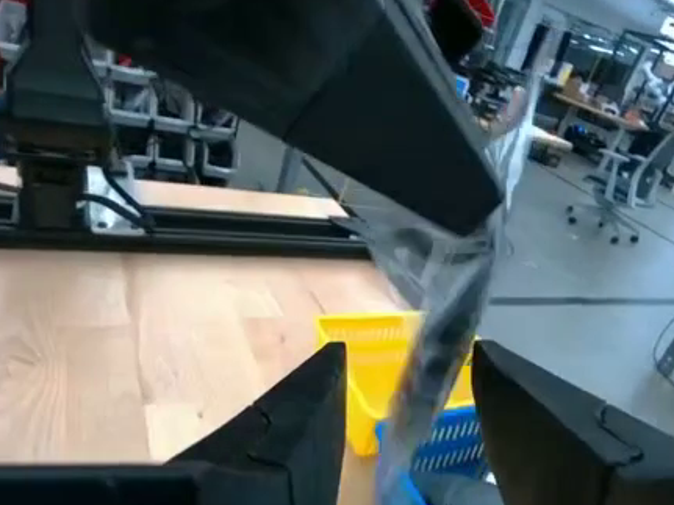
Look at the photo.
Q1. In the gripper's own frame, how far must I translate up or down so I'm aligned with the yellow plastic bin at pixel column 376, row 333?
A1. 14.9 centimetres down

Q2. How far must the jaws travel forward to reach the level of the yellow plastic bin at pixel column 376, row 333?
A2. About 30.3 centimetres

